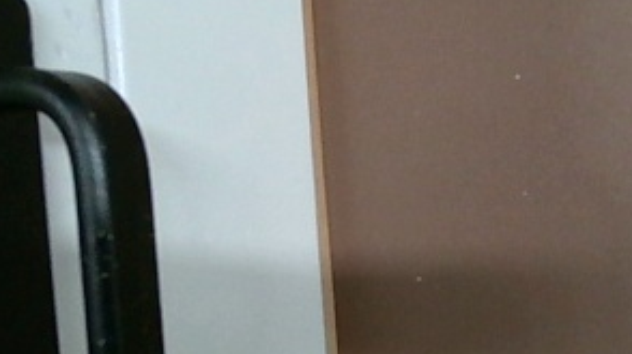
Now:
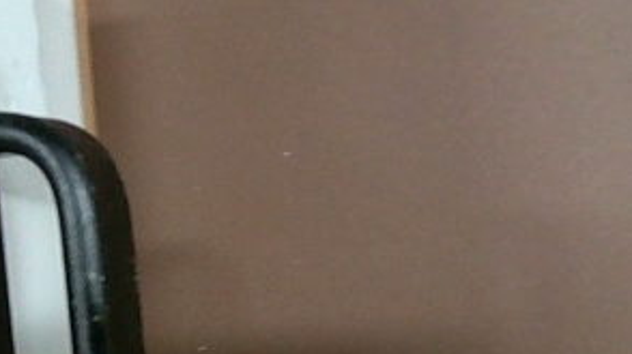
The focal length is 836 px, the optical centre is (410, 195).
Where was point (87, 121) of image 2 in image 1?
[303, 38]
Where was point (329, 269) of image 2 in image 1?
[555, 205]
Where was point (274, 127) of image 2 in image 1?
[500, 49]
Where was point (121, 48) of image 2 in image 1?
out of view
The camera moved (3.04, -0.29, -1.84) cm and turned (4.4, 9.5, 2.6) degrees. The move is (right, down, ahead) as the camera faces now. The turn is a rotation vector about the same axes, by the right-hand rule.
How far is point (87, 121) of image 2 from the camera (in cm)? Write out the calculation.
In image 1: (303, 38)
Lens distortion: small
With the camera's turn undone = (303, 38) rotated by (-4.4, -9.5, -2.6) degrees = (154, 108)
Parallax in x = 154 - 87 = 67 px
Pixels from centre = 154 - 410 = -256 px
Depth = (focal length * move right - pixels from centre * move ahead) / parallax = (836 * 3.04 - (-256) * (-1.84)) / 67 = (2541.44 - 471.04) / 67 = 2070.4 / 67 = 30.9 cm
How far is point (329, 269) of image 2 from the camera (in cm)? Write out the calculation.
In image 1: (555, 205)
Lens distortion: small
With the camera's turn undone = (555, 205) rotated by (-4.4, -9.5, -2.6) degrees = (417, 265)
Parallax in x = 417 - 329 = 88 px
Pixels from centre = 417 - 410 = 7 px
Depth = (focal length * move right - pixels from centre * move ahead) / parallax = (836 * 3.04 - 7 * (-1.84)) / 88 = (2541.44 - (-12.88)) / 88 = 2554.32 / 88 = 29.0 cm
